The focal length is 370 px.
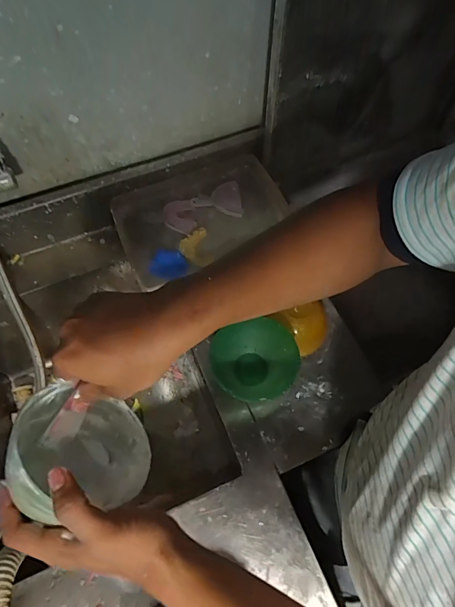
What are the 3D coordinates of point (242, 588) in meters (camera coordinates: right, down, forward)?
(0.012, 0.232, 0.302)

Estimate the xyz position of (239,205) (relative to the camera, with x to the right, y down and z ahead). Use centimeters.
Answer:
(2.0, -17.4, 66.7)

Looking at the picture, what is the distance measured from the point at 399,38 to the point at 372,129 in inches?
6.32

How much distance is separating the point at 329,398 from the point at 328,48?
501 mm

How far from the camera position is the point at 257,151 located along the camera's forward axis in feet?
2.119

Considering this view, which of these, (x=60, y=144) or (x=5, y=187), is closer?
(x=5, y=187)

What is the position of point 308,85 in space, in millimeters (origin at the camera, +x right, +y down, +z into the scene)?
(122, -330, 568)

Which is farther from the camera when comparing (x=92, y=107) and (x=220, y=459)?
(x=220, y=459)

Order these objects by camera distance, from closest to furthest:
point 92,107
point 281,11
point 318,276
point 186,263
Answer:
point 318,276
point 281,11
point 92,107
point 186,263

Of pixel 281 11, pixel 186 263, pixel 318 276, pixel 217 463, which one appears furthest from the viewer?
pixel 217 463

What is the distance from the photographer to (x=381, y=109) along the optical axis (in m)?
0.671

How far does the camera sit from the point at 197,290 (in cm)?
30.3

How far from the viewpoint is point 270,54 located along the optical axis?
52.0 cm

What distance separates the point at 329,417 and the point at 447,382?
27.9 centimetres

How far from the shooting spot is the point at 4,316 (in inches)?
25.35

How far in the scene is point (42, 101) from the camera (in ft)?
1.592

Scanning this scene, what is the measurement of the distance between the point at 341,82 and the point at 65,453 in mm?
633

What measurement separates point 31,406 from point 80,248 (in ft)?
1.248

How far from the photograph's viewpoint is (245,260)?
328mm

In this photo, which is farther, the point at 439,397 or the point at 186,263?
the point at 186,263

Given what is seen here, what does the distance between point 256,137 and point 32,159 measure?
0.354m

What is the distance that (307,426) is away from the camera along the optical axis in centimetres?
54.4

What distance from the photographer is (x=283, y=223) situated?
1.160 feet
